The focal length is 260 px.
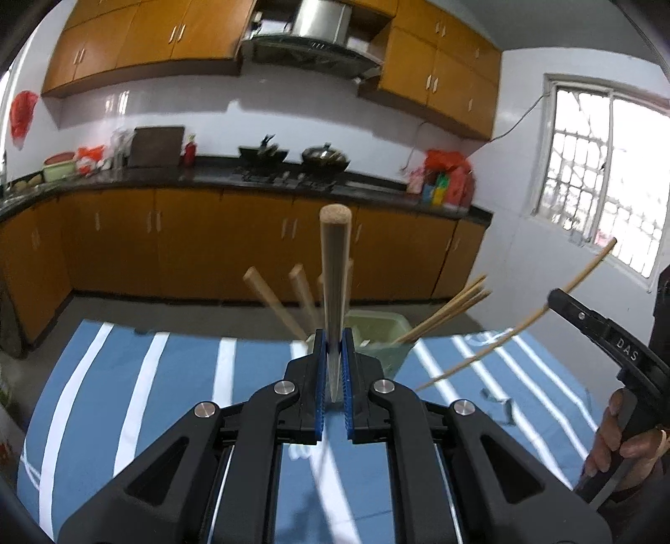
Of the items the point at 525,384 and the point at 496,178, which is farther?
the point at 496,178

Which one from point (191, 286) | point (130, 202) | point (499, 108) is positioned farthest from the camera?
point (499, 108)

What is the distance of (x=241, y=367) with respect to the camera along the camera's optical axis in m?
0.386

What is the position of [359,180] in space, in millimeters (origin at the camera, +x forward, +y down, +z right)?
(1939, -715, 199)

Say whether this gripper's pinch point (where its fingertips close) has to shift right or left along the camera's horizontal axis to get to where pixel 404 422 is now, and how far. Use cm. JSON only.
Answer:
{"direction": "right", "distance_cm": 1.9}

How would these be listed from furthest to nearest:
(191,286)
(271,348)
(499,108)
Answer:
(499,108), (191,286), (271,348)

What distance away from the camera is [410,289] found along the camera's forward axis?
6.135ft

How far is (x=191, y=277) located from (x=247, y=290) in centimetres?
34.9

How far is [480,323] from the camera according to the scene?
1877 millimetres

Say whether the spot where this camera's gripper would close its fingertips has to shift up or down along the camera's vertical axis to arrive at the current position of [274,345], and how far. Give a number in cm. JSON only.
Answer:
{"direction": "down", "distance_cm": 10.0}

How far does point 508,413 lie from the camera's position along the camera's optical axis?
0.367m

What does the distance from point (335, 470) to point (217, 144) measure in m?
1.874

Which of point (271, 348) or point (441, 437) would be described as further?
point (271, 348)

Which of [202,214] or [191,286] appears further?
[191,286]

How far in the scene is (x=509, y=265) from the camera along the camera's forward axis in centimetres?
163.1

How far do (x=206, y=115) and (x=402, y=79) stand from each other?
134.4cm

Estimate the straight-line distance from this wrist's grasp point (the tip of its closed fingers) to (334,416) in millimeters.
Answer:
278

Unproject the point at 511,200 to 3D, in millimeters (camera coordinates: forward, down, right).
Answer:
(1591, -545, 1361)

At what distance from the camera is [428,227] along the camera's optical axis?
5.440 feet

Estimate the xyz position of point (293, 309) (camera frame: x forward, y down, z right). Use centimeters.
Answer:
(162.2, 24.3, -25.9)

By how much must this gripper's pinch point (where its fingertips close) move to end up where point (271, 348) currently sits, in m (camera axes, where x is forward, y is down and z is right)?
(0.312, 0.104, -0.112)

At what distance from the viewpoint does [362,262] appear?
1633 millimetres

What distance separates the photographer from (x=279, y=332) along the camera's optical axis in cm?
142.3

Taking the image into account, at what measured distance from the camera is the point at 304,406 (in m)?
0.068

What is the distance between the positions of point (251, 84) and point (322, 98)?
0.528 m

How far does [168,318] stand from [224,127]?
129.7 cm

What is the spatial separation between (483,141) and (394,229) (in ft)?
4.242
